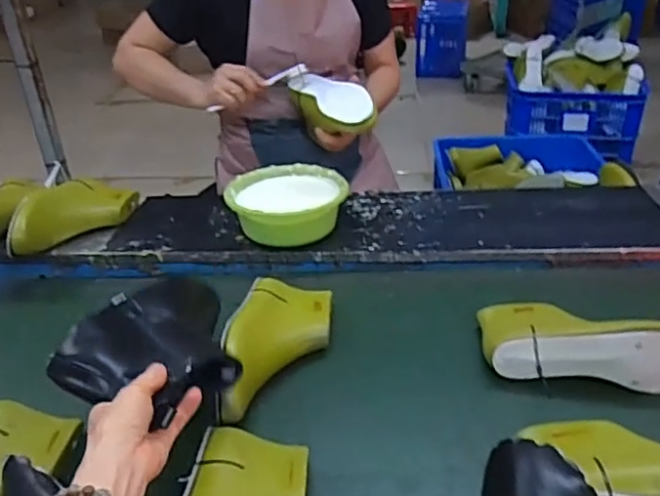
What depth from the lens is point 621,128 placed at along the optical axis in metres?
2.05

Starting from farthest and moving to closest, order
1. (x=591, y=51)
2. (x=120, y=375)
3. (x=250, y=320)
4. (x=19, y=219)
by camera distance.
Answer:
(x=591, y=51), (x=19, y=219), (x=250, y=320), (x=120, y=375)

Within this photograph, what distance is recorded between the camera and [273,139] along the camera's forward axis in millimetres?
1177

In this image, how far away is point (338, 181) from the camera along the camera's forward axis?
3.323ft

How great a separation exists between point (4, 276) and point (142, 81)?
0.41 m

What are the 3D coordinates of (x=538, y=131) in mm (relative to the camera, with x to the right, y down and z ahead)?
(692, -387, 2070)

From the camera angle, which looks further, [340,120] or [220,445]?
[340,120]

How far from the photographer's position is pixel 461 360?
0.77 metres

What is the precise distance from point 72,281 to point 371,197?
1.723 feet

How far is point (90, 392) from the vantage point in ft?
1.88

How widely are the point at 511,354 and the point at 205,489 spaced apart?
37.3 centimetres

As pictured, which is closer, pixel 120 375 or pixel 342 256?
pixel 120 375

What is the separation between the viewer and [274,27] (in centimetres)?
111.7

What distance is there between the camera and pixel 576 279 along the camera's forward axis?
0.89 metres

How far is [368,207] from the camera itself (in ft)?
3.57

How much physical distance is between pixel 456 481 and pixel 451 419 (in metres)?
0.08

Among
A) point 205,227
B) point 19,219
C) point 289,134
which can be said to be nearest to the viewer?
point 19,219

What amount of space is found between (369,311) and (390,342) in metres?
0.08

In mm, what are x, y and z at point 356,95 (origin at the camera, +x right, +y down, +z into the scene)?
(43, -243, 993)

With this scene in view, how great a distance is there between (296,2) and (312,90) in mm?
193

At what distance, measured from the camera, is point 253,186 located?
40.55 inches

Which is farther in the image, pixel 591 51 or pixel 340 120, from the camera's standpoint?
pixel 591 51

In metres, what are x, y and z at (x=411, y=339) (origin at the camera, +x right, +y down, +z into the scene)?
(0.108, 0.121, 0.829)
